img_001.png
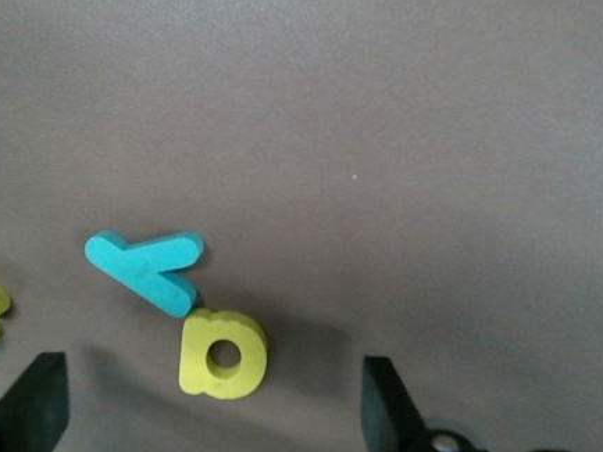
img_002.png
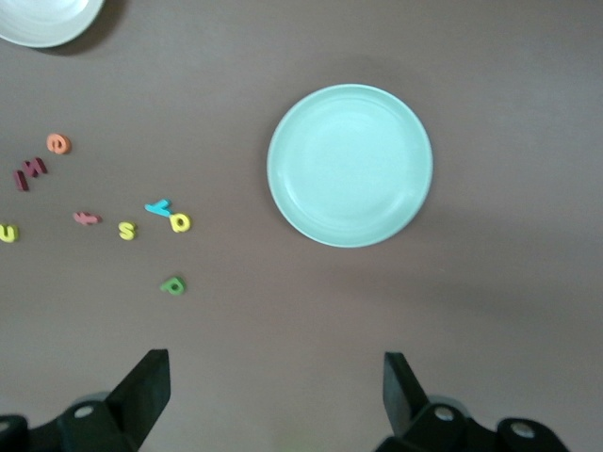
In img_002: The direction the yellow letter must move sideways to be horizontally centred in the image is right.
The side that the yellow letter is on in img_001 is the left.
